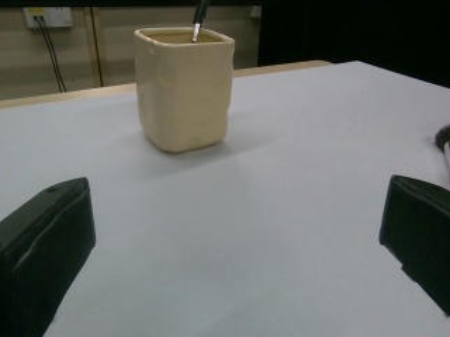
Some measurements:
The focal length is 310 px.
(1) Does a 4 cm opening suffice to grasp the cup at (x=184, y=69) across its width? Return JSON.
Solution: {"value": false}
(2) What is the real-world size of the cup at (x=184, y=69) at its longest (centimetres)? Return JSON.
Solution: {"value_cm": 13.4}
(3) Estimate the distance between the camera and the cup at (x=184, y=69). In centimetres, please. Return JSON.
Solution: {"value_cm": 26.6}
